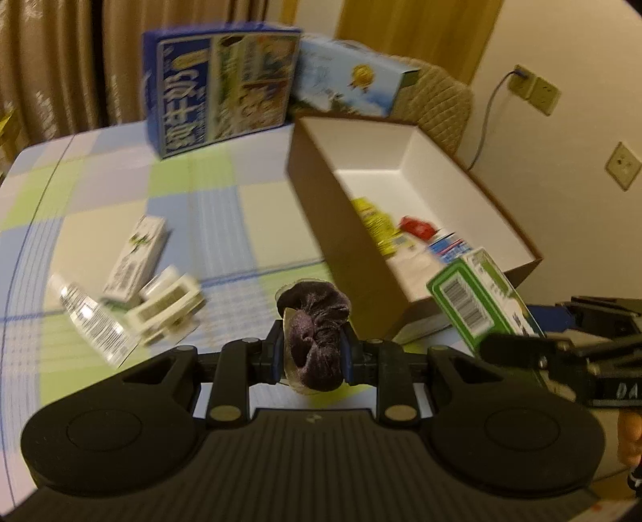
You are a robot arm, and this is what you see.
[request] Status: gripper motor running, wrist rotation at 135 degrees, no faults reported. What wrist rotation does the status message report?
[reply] 135 degrees
[request] Of the two, pixel x=57, y=269 and pixel x=133, y=220, which one is farther back? Use a full sentence.
[reply] Out of pixel x=57, y=269 and pixel x=133, y=220, the one further from the camera is pixel x=133, y=220.
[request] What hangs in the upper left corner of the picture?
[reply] A brown curtain
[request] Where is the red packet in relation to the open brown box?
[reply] The red packet is inside the open brown box.
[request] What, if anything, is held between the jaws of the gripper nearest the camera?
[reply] It is holding a dark purple, bunched-up fabric item.
[request] The purple scrunchie near x=315, y=333 is how far from the camera? Roughly is fine. Use a full sentence.
[reply] The z-distance from the camera to the purple scrunchie near x=315, y=333 is 138 millimeters.
[request] What's the z-distance of pixel x=261, y=92 from the camera? Roughly is fine. Tell me briefly.
[reply] The camera is separated from pixel x=261, y=92 by 509 millimeters.
